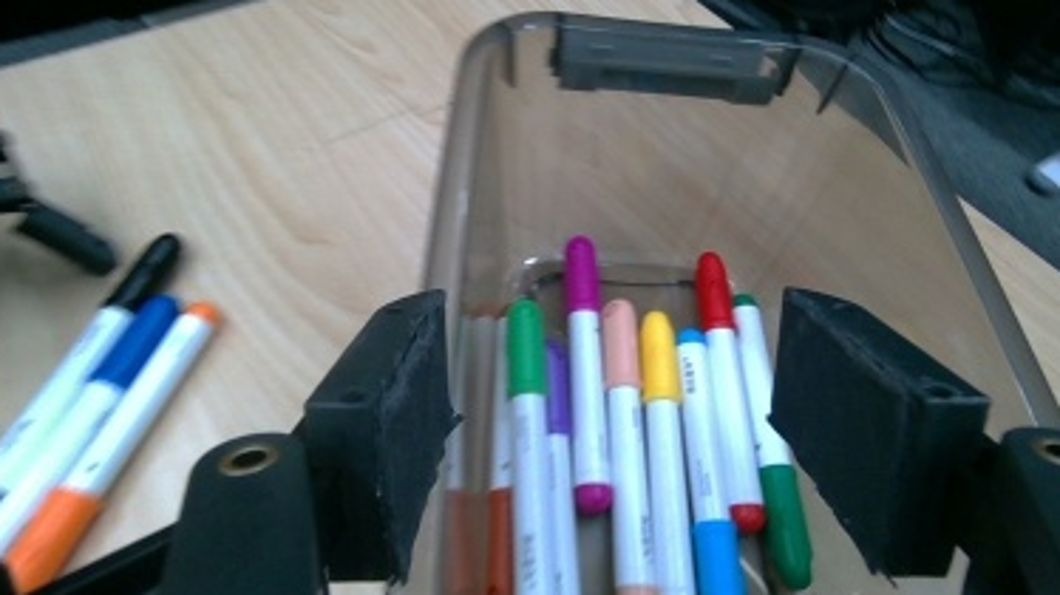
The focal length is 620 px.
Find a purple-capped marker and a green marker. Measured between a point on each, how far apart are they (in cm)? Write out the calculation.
Purple-capped marker: pixel (593, 463), depth ≈ 24.9 cm
Green marker: pixel (789, 542), depth ≈ 24.0 cm
Gap across the image ≈ 8.2 cm
Depth gap = 24.9 - 24.0 = 0.9 cm
Total distance = sqrt(gap across the image^2 + depth gap^2) = sqrt(8.2^2 + 0.9^2) = 8.2 cm
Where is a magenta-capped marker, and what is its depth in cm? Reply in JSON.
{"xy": [579, 247], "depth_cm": 30.9}
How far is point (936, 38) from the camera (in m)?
1.64
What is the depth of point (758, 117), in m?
0.26
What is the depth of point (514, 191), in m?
0.28
